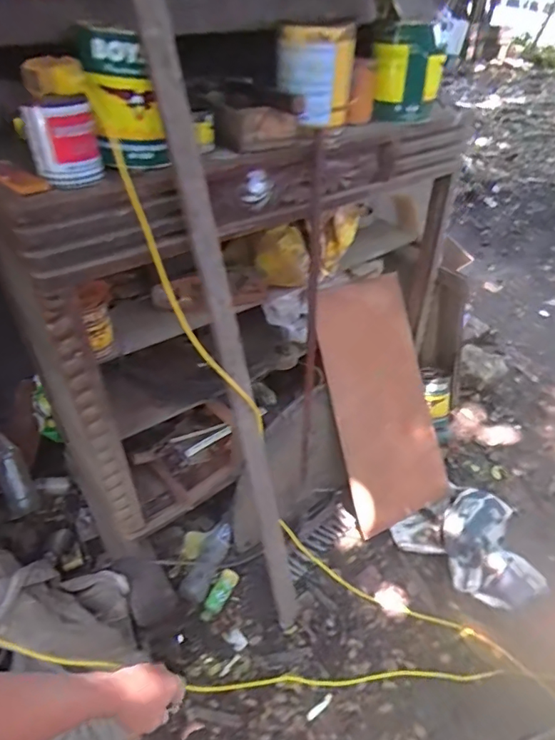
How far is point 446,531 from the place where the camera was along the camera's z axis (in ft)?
4.991

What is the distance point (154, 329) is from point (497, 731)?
1265 millimetres

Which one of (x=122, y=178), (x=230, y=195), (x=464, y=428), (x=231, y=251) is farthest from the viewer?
(x=464, y=428)

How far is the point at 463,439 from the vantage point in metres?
1.877

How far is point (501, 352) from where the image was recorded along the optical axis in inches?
88.06

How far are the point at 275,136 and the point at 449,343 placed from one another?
105.0cm

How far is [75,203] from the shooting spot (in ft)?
2.510

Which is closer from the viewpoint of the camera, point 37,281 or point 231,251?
point 37,281

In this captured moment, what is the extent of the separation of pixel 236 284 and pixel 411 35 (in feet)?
2.053

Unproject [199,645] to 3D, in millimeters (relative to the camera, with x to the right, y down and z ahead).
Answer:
(-203, 716, 1283)

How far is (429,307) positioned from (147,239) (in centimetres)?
103.2

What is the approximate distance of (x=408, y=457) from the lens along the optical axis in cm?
159.6

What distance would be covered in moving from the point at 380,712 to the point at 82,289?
121.8 centimetres

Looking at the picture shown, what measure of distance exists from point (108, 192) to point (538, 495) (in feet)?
5.500

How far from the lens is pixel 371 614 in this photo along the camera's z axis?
1392 millimetres

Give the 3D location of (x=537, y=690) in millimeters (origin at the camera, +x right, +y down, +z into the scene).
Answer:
(663, 817, 1259)

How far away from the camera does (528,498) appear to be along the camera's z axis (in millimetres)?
1718

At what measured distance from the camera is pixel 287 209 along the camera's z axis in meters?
1.066

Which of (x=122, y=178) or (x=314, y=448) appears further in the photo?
(x=314, y=448)

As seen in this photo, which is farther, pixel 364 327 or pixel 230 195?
pixel 364 327

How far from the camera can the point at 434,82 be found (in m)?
1.082

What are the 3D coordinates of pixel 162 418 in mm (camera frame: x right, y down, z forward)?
(-296, 124, 1269)

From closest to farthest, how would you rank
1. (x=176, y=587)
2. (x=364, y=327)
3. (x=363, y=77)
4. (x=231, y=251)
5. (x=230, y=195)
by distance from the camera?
(x=230, y=195) < (x=363, y=77) < (x=231, y=251) < (x=176, y=587) < (x=364, y=327)
